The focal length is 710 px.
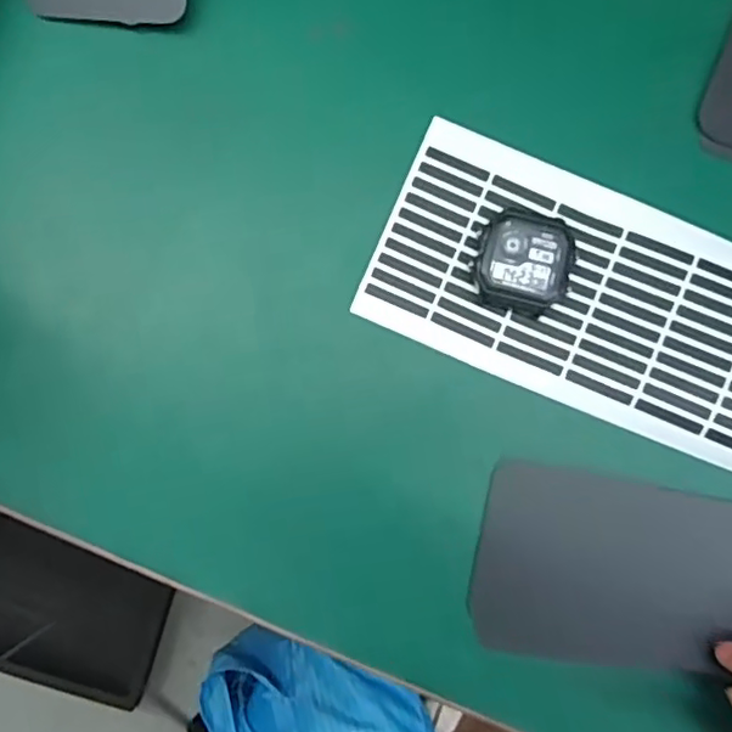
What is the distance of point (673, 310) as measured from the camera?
0.31 metres

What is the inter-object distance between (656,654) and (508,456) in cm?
10.6

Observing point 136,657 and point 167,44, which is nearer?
point 167,44

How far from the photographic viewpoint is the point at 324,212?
0.32 meters

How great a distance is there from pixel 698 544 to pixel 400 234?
0.18 meters

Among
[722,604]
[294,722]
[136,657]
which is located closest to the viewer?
[722,604]

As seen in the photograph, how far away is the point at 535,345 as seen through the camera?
0.32 m

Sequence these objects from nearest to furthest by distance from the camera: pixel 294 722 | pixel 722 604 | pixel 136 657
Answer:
pixel 722 604 < pixel 294 722 < pixel 136 657

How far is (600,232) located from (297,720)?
369 millimetres

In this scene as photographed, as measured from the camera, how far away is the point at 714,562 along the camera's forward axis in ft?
1.01

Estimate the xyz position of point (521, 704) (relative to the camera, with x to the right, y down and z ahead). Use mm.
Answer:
(66, 145, 303)

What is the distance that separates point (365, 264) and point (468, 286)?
0.05 m

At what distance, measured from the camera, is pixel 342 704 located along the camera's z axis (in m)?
0.47

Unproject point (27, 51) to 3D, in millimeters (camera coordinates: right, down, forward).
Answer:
(-152, -140, 319)

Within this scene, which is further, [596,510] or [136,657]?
[136,657]

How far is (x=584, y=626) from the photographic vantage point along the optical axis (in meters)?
0.31

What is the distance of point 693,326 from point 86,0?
0.30m

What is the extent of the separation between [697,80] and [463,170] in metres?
0.11

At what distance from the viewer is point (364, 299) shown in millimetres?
315

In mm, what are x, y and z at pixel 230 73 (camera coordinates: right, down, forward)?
(-62, -132, 326)

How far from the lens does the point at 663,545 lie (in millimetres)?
311

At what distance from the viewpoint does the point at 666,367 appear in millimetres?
309

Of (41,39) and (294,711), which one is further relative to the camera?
(294,711)
